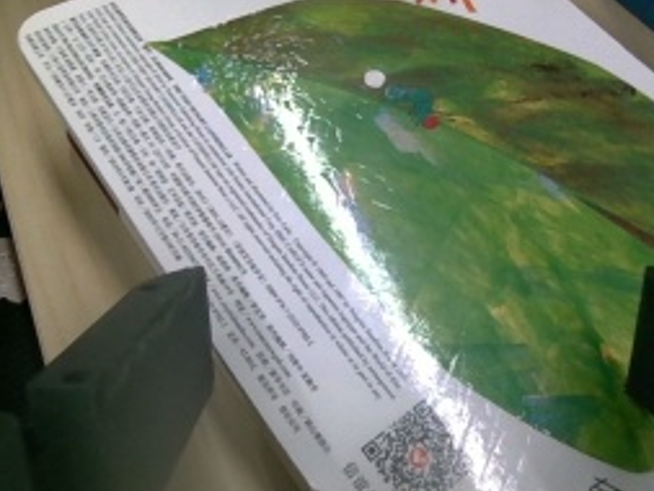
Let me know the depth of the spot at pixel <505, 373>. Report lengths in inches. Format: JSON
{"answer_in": 4.0}
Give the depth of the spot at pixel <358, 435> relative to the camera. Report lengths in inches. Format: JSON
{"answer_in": 3.5}
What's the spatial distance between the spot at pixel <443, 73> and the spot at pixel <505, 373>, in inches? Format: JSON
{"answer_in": 2.8}
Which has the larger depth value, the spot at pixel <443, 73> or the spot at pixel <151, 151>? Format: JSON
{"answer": "spot at pixel <443, 73>"}
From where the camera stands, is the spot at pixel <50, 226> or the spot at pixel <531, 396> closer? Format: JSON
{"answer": "spot at pixel <531, 396>"}
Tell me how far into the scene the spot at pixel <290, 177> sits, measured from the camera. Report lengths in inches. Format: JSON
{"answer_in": 4.1}
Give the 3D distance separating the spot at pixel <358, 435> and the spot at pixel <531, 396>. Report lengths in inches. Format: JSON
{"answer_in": 1.3}
